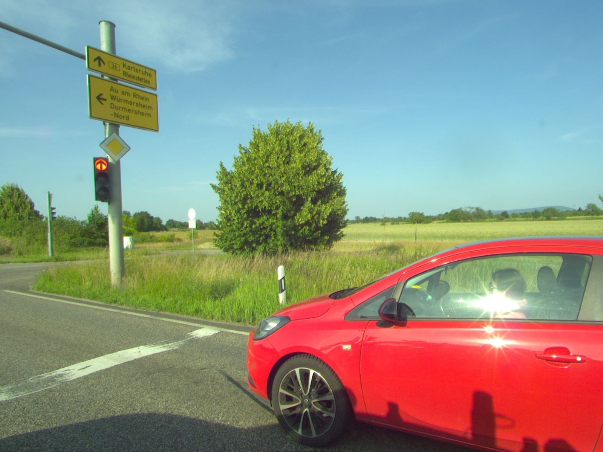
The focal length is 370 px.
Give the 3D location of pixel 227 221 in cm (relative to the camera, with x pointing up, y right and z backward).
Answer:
(19, -354, -1788)

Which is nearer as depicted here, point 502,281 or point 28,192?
point 502,281

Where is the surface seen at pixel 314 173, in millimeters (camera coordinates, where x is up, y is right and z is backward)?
(2458, 665, -18153)

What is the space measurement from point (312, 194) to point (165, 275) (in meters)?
9.39

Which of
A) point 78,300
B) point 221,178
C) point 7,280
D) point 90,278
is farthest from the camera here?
point 221,178

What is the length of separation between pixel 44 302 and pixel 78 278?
2.30m

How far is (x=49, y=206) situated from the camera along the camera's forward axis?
2326cm

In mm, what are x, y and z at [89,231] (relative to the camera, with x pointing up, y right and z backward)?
(-403, -17207, -30331)

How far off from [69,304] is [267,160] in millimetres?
11065

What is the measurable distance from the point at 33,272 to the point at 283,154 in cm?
1145

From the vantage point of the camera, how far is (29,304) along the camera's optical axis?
8341 millimetres

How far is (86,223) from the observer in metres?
30.3

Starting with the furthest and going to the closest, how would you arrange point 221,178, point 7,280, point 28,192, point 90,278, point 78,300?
point 28,192 > point 221,178 > point 7,280 > point 90,278 > point 78,300

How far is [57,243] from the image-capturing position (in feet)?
89.7

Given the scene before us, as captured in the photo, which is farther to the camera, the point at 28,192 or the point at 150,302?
the point at 28,192

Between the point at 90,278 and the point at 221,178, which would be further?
the point at 221,178

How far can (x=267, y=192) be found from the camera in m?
17.5

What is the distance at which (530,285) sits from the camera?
2406mm

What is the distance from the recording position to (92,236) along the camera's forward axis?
30.3m

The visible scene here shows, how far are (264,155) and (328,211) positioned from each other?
12.9 feet

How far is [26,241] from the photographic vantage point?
1047 inches

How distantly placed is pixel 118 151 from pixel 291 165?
8.19 metres

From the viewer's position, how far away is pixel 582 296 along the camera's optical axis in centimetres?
250
